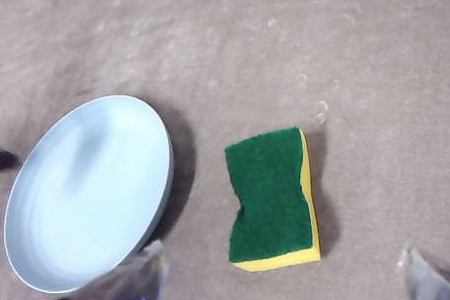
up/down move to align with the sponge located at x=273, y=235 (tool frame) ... Down by 3.5 inches.
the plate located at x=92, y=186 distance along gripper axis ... 12.1 inches.
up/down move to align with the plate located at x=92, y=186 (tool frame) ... Down by 4.3 inches.
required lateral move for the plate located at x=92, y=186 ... Left.
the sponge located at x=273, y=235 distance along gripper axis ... 6.6 inches.
